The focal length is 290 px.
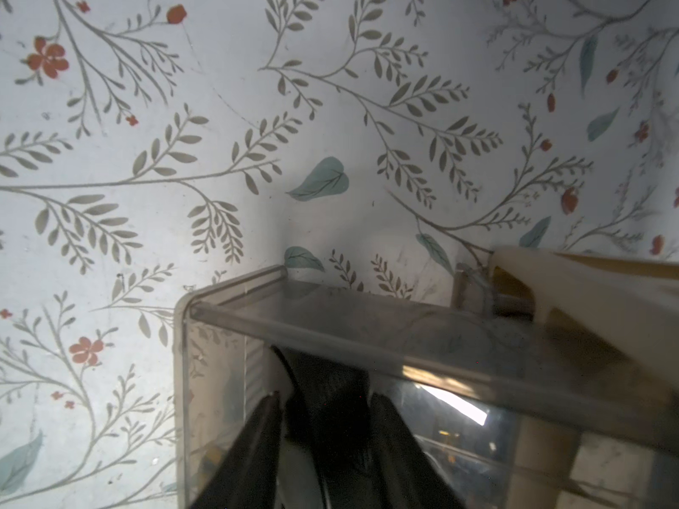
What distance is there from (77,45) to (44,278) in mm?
90

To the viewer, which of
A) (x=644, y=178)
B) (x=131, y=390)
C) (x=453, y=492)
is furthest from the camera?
(x=644, y=178)

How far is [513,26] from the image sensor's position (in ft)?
0.533

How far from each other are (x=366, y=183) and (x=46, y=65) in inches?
5.54

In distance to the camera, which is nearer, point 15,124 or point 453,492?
point 453,492

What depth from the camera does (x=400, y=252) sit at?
166 mm

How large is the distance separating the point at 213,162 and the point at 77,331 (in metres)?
0.093

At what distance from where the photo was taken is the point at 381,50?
14.2cm

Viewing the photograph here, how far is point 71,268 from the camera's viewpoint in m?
0.118

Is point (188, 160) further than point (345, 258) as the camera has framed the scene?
No

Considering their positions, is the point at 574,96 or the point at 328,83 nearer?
the point at 328,83

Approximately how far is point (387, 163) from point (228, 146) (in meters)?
0.081

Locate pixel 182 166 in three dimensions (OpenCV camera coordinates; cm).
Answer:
(-7.1, -3.7, 12.5)

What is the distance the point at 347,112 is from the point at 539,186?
134mm

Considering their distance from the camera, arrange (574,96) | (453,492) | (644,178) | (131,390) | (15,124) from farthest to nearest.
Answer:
(644,178) → (574,96) → (131,390) → (15,124) → (453,492)

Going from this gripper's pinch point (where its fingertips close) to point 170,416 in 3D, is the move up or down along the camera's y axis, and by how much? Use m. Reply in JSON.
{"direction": "down", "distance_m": 0.027}

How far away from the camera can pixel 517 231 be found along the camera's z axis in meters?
0.189

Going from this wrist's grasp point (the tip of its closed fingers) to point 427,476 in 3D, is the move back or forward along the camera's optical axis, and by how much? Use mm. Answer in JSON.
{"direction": "back", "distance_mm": 30}

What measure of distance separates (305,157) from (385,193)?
47mm

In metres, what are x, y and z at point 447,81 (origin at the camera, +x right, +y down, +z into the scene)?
(0.058, -0.088, 0.156)

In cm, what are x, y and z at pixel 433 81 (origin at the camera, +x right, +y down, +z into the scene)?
(5.0, -8.7, 15.4)

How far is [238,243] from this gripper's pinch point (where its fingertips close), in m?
0.083

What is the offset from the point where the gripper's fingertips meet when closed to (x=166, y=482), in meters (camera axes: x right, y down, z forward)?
(-0.087, 0.062, 0.051)

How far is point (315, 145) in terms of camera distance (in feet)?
0.462

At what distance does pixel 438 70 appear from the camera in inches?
6.04

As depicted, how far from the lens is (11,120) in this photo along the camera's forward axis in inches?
4.08

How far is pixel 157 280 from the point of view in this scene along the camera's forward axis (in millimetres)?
129
